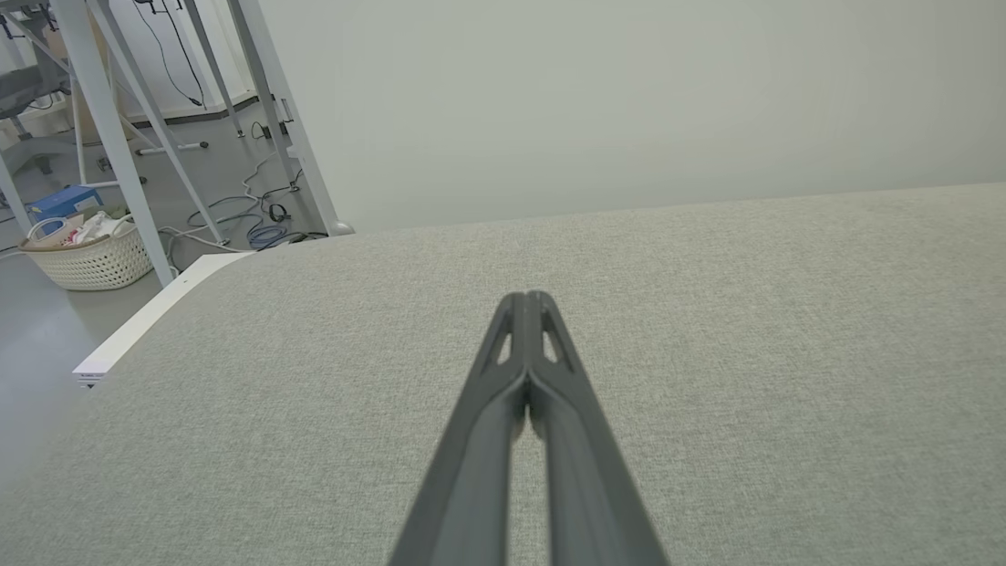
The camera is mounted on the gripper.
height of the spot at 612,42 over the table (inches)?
Approximately 4.3in

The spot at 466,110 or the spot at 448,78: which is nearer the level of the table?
The spot at 466,110

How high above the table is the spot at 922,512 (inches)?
Approximately 0.0in

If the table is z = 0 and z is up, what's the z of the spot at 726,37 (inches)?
Approximately 4.0in

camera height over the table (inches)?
Approximately 8.8in

